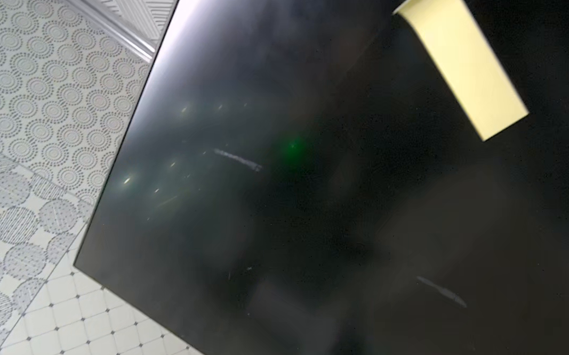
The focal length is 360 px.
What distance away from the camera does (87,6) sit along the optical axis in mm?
854

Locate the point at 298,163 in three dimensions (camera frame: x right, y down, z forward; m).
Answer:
(0.010, -0.007, 0.215)

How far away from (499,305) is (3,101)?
2.890 ft

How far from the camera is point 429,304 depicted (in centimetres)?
23.6

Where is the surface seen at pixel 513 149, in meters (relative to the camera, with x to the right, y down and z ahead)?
(0.110, -0.013, 0.165)

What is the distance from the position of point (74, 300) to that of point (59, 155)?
0.886 ft

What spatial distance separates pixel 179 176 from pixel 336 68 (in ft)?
0.444

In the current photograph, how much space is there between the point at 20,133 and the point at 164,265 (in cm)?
59.2

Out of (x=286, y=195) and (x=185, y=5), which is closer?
(x=185, y=5)

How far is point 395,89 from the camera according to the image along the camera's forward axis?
0.565 ft

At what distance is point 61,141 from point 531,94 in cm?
83.2

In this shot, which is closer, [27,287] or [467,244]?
[467,244]

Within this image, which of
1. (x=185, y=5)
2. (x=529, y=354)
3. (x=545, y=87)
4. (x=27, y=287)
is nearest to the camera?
(x=545, y=87)

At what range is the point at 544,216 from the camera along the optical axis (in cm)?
17.5

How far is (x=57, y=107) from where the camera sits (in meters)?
0.792

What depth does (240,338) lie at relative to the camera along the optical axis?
1.168 feet

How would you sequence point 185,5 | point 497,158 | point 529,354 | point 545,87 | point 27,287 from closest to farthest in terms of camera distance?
point 545,87, point 497,158, point 185,5, point 529,354, point 27,287

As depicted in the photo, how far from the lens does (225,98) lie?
0.211 metres

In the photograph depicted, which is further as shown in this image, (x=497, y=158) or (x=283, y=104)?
(x=283, y=104)

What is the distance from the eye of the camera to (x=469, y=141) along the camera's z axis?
17.1cm

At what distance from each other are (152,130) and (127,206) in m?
0.084

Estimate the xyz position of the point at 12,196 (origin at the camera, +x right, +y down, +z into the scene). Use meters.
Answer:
(-0.497, 0.037, 0.713)

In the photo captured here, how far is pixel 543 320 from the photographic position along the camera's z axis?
208mm
